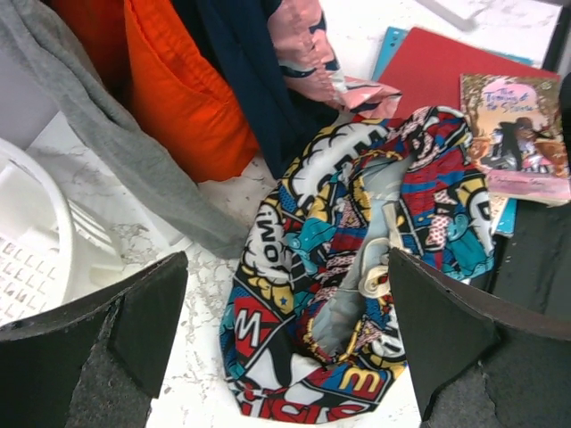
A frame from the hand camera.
Please report the left/right offset of the pink shark-print garment at [310, 67] from the gripper.

0.9 inches right.

Report the distance the pink shark-print garment at [310, 67] lies ahead of the fingertips along the gripper's heading.

10.1 inches.

Estimate how much forward motion is left before the fingertips come level with the cloth at [286, 374].

0.8 inches.

